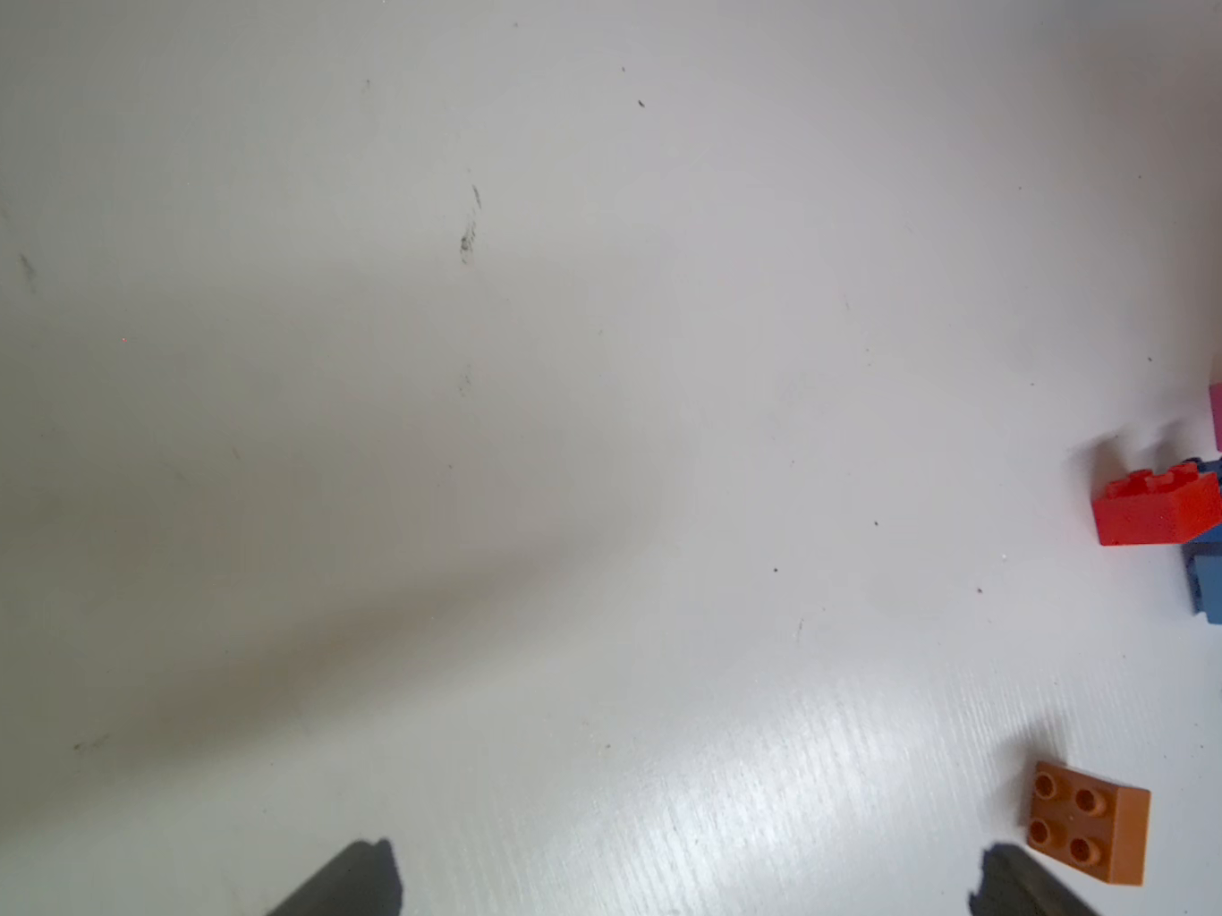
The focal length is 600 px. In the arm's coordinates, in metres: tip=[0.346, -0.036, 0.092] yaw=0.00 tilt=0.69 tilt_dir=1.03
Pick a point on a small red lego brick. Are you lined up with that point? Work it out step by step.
Small red lego brick: at (1150, 508)
Spot straight below the gripper: (577, 755)
Offset right in the picture ≈ 0.224 m
Offset up in the picture ≈ 0.074 m
Picture right, in the arm's axes = (cos(yaw), sin(yaw)) = (cos(0.00), sin(0.00)) = (1.000, 0.000)
Picture up, in the arm's axes = (-sin(yaw), cos(yaw)) = (0.000, 1.000)
Move = offset right · picture right + offset up · picture up = 0.224 · (1.000, 0.000) + 0.074 · (0.000, 1.000) = (0.224, 0.074) m
Target = tip + move = (0.346, -0.036) + (0.224, 0.074) = (0.570, 0.038) m
Distance to move = √(0.224² + 0.074²) = 0.236 m
Lined up (within 0.02 m)? 0.236 ≥ 0.02, so no
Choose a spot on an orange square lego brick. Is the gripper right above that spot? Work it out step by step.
Orange square lego brick: at (1085, 814)
Spot straight below the gripper: (577, 755)
Offset right in the picture ≈ 0.189 m
Offset up in the picture ≈ -0.034 m
Picture right, in the arm's axes = (cos(yaw), sin(yaw)) = (cos(0.00), sin(0.00)) = (1.000, 0.000)
Picture up, in the arm's axes = (-sin(yaw), cos(yaw)) = (0.000, 1.000)
Move = offset right · picture right + offset up · picture up = 0.189 · (1.000, 0.000) + (-0.034) · (0.000, 1.000) = (0.189, -0.034) m
Target = tip + move = (0.346, -0.036) + (0.189, -0.034) = (0.535, -0.070) m
Distance to move = √(0.189² + (-0.034)²) = 0.192 m
Lined up (within 0.02 m)? 0.192 ≥ 0.02, so no
